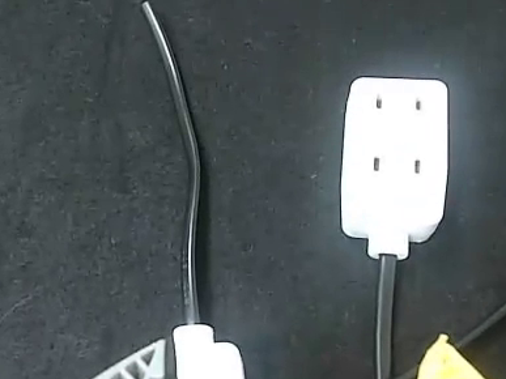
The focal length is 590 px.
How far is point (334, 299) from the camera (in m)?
0.180
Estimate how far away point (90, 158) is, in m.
0.205
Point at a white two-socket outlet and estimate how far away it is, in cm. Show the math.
Position in the image: (394, 171)
Opposite edges: (390, 252), (399, 78)
Size in the image = √((399 - 390)² + (252 - 78)²) = 174 px
Real size ≈ 5.3 cm
Distance = focal length · real size / size in the image = 590 · 5.3 / 174 = 18.0 cm
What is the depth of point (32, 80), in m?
0.219
